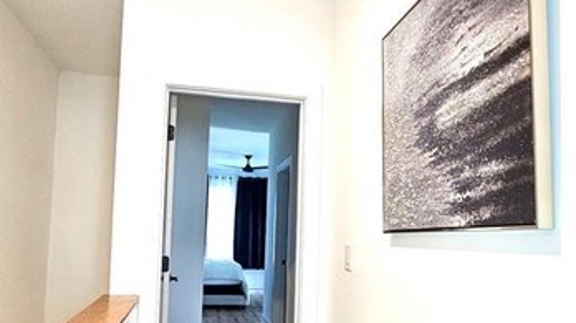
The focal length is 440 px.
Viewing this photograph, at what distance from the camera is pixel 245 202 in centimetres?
891

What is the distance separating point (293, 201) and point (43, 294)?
7.47 feet

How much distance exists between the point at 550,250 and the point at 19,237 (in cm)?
324

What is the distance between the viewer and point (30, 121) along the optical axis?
3.23 m

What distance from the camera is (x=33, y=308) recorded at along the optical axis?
3264 millimetres

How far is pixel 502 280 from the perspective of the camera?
1.07 m

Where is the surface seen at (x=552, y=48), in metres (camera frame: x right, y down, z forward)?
(0.56, -0.23, 1.00)

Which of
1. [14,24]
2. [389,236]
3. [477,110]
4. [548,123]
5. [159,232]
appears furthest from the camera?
[14,24]

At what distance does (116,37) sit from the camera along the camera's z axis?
3266 mm

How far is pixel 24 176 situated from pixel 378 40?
8.75ft

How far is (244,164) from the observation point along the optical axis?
8.21 m

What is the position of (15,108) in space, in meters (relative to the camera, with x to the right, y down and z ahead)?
(-1.89, -0.36, 2.97)

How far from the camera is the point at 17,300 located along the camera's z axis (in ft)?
9.70

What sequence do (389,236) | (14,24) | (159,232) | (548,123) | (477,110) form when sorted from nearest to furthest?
(548,123) → (477,110) → (389,236) → (159,232) → (14,24)

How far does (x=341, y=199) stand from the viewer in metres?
2.18

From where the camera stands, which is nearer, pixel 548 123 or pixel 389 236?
pixel 548 123

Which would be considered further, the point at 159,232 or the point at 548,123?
the point at 159,232

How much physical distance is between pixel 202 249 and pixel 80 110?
66.3 inches

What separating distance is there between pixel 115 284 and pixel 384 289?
4.27ft

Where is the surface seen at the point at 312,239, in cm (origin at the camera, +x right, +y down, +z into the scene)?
(12, 43, 233)

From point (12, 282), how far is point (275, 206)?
2989 mm

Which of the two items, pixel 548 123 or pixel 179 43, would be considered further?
pixel 179 43

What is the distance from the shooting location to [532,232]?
3.29 ft
